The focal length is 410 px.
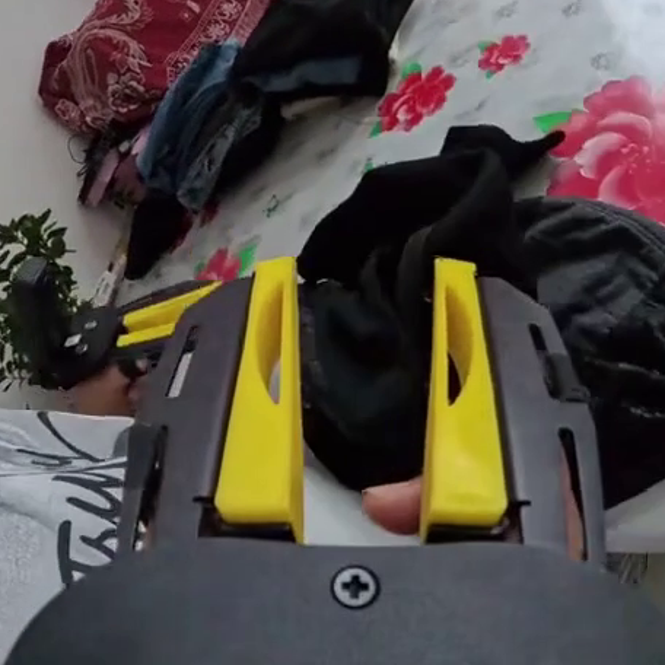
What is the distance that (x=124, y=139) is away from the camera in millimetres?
1189

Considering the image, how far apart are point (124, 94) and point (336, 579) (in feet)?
4.681

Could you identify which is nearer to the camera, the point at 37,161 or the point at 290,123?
the point at 290,123

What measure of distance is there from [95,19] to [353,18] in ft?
3.619

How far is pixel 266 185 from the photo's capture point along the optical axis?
0.825 meters

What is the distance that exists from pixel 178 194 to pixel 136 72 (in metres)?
0.552

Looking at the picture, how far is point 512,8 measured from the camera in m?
0.479

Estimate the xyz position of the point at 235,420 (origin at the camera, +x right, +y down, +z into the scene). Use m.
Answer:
(-0.018, 0.017, 0.076)

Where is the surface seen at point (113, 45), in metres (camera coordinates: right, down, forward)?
(-0.720, -0.889, 0.987)

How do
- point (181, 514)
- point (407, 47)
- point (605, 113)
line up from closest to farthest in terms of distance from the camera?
point (181, 514) → point (605, 113) → point (407, 47)

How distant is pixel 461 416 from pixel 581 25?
23.80 inches

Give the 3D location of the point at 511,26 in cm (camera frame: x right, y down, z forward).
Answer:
(27.6, -45.5, 47.1)

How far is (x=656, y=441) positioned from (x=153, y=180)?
96.1 cm

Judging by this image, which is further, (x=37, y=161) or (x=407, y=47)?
(x=37, y=161)

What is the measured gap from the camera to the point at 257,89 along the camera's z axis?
28.32 inches

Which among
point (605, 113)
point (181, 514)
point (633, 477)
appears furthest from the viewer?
point (605, 113)

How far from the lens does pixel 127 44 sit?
1.010 meters

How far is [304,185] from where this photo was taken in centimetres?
72.0

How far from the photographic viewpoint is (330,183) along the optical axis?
663mm

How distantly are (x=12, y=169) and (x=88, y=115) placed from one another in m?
0.351

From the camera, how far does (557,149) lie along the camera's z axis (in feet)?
1.241

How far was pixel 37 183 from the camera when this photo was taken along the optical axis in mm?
1209

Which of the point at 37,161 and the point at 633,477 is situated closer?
the point at 633,477
